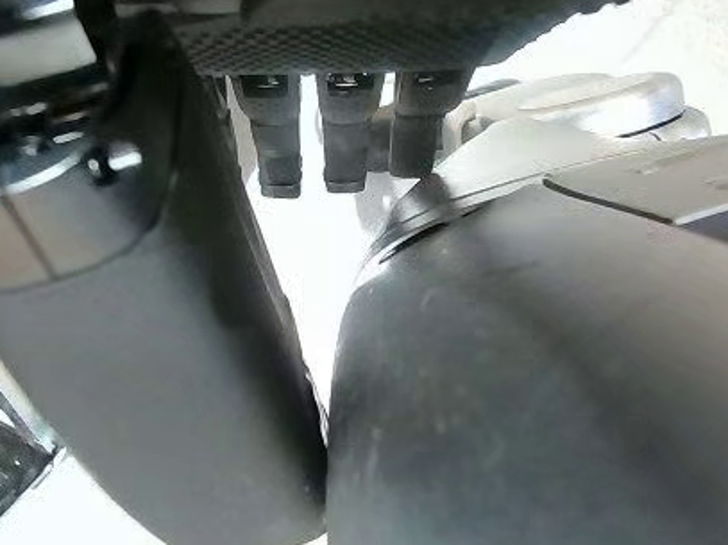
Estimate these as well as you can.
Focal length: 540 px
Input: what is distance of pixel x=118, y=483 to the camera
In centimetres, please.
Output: 7.0
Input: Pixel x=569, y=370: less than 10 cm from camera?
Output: Yep
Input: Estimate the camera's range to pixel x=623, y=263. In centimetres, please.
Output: 7.2
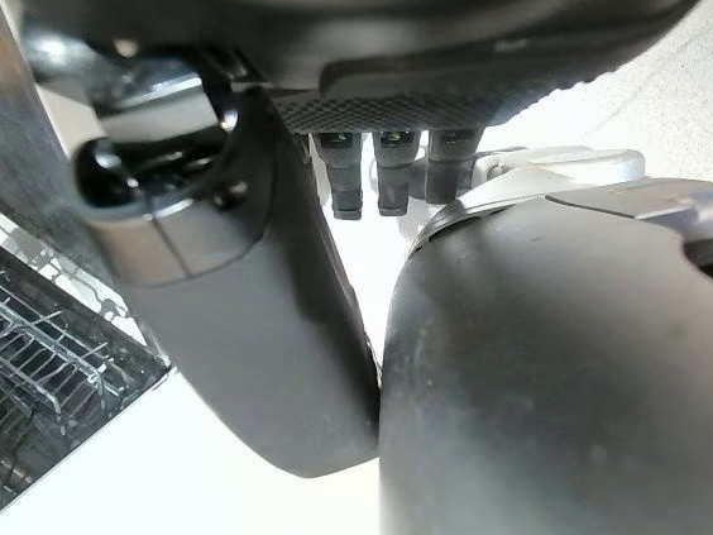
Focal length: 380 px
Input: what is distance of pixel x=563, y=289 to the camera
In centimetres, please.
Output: 6.8
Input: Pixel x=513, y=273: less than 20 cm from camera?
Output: Yep
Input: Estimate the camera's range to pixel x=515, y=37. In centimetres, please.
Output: 4.9
